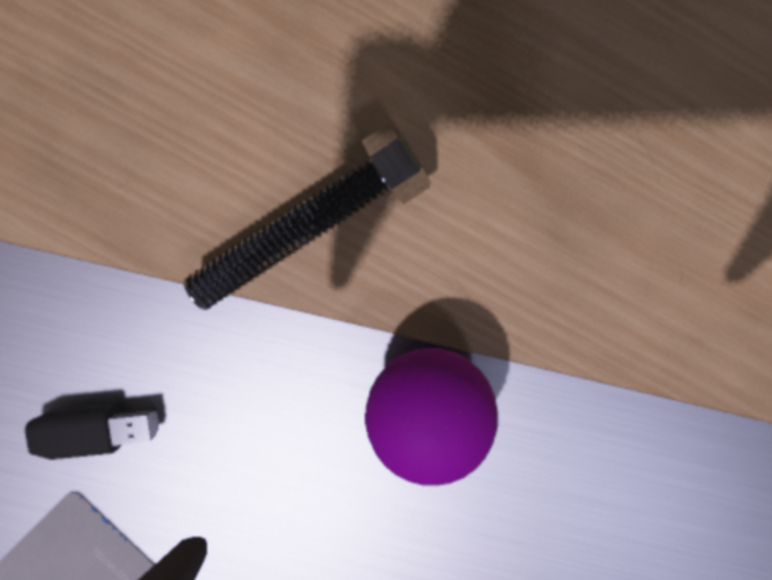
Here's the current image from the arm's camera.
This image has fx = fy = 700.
Along the gripper frame's vertical axis, how far is the ball from where the gripper points? Roughly is fine. up by 9mm
Along the gripper frame's vertical axis, how far is the bolt from where the gripper points? Roughly is fine. up by 57mm
Along the gripper frame's vertical axis, how far is pixel 771,111 from where the gripper points? Roughly is fine. up by 87mm
Along the gripper frame's vertical axis, how far is pixel 623,74 from where the gripper points? Roughly is fine. up by 98mm
Determine how far the end effector tips are from the plug. Roughly is fine. 133mm
Left or right: where is the bolt relative to the jaws? left
Does reaching the ball mean moving the hand left or right? left
Looking down the gripper's axis, how far ahead of the tips is the bolt? Roughly is fine. 68mm
